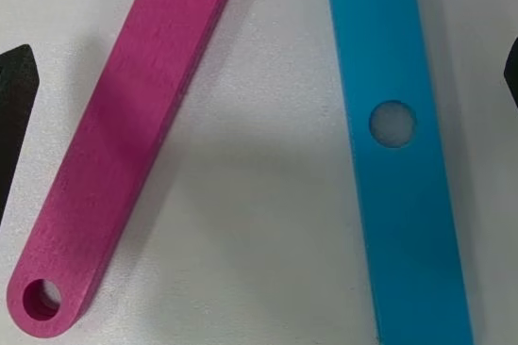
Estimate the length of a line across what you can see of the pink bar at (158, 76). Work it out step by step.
Real size ≈ 1.8 cm
Endpoints: (111, 55), (186, 89)
Size in the image = sqrt((186 - 111)^2 + (89 - 55)^2) = 82 px
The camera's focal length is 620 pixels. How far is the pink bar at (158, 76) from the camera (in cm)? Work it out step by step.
Depth = focal length * real size / size in the image = 620 * 1.8 / 82 = 13.6 cm
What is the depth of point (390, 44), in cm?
12.7
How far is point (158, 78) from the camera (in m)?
0.135
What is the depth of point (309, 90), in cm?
13.7
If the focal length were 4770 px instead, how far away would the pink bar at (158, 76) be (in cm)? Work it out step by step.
Depth = focal length * real size / size in the image = 4770 * 1.8 / 82 = 104.7 cm
